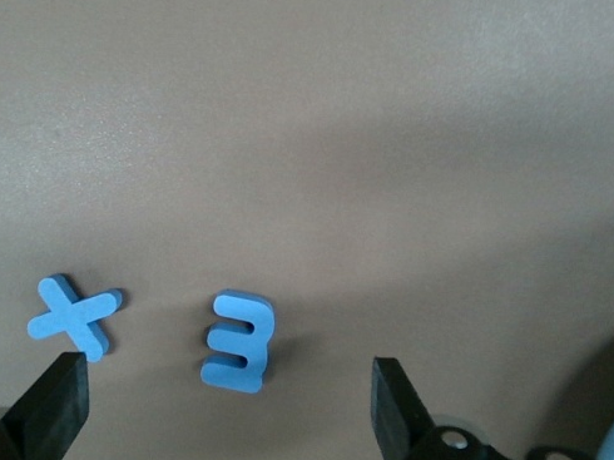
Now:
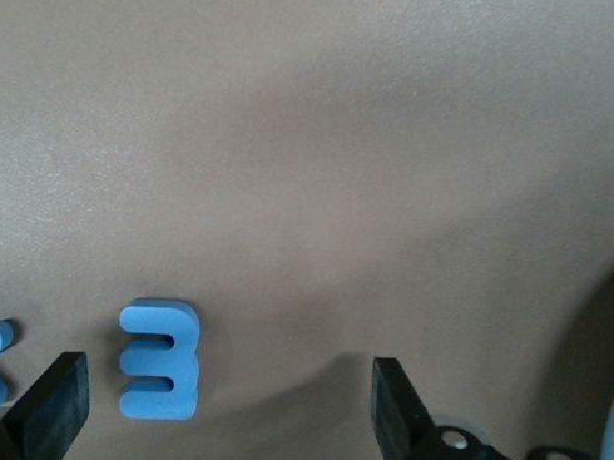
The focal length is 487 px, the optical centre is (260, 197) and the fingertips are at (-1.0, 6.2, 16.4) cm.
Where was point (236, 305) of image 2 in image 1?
[303, 305]
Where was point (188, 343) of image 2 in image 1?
[265, 332]
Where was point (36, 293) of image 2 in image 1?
[146, 272]
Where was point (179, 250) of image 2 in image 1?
[262, 252]
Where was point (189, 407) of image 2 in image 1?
[256, 384]
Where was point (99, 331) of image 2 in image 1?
[191, 310]
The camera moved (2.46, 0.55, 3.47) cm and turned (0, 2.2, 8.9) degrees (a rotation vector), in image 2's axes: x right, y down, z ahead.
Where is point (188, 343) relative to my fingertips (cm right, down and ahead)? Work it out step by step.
Same point in image 1: (265, 332)
Lens distortion: small
Without the rotation = (265, 332) rotated by (0, -2.2, -8.9) degrees = (267, 331)
Disparity in x = 267 - 188 = 79 px
Pixels from centre = 267 - 260 = 7 px
Depth = (focal length × move right - pixels from centre × move ahead) / disparity = (487 × 2.46 - 7 × 3.47) / 79 = (1198.02 - 24.29) / 79 = 1173.73 / 79 = 14.9 cm
Right of the camera = (x - centre x) × depth / focal length = (188 - 260) × 14.9 / 487 = -2.2 cm
Down from the camera = (y - centre y) × depth / focal length = (343 - 197) × 14.9 / 487 = 4.5 cm
Offset = (right, down, depth) - fingertips = (-2.2, 4.5, 14.9) - (-1.0, 6.2, 16.4) = (-1.2, -1.7, -1.5) cm
Between the fingers? no
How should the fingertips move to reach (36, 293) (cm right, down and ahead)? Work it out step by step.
Same point in image 1: (146, 272)
Lens distortion: small
Without the rotation = (146, 272) rotated by (0, -2.2, -8.9) degrees = (139, 291)
Disparity in x = 139 - 36 = 103 px
Pixels from centre = 139 - 260 = -121 px
Depth = (focal length × move right - pixels from centre × move ahead) / disparity = (487 × 2.46 - (-121) × 3.47) / 103 = (1198.02 - (-419.87)) / 103 = 1617.89 / 103 = 15.7 cm
Right of the camera = (x - centre x) × depth / focal length = (36 - 260) × 15.7 / 487 = -7.2 cm
Down from the camera = (y - centre y) × depth / focal length = (293 - 197) × 15.7 / 487 = 3.1 cm
Offset = (right, down, depth) - fingertips = (-7.2, 3.1, 15.7) - (-1.0, 6.2, 16.4) = (-6.2, -3.1, -0.7) cm
Between the fingers? no
